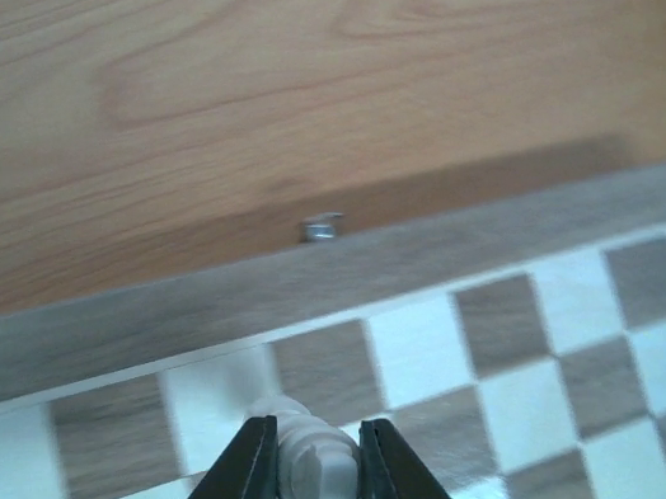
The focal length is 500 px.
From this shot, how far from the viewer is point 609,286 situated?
6.96 inches

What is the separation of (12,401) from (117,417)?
0.088 feet

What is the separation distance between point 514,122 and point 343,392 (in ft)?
0.43

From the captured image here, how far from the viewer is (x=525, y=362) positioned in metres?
0.16

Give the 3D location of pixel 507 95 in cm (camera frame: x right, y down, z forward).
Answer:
(7.1, -6.3, 20.8)

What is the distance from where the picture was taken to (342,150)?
0.19 meters

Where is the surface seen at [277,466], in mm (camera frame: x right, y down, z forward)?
(-10, 40, 90)

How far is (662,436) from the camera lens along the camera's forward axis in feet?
0.57

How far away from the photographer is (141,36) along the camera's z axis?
17.3 centimetres

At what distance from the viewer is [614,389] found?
0.17 m

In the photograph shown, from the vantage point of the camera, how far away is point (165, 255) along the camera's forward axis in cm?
16.4

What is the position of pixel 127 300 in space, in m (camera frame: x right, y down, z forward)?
(-0.057, 0.014, 0.136)

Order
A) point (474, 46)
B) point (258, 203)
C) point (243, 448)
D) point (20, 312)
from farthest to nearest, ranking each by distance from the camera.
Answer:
point (474, 46), point (258, 203), point (20, 312), point (243, 448)

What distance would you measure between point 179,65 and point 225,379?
111mm

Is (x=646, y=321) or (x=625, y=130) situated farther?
(x=625, y=130)

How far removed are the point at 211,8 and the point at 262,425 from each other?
15.7cm

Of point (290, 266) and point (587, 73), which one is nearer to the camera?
point (290, 266)

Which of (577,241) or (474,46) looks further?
(474,46)

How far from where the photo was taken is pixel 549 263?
0.565ft

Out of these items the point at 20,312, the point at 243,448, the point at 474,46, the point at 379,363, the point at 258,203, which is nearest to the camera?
the point at 243,448

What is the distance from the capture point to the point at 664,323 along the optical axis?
0.18 m

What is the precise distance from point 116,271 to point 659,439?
0.633ft

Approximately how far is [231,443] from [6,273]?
0.12 metres
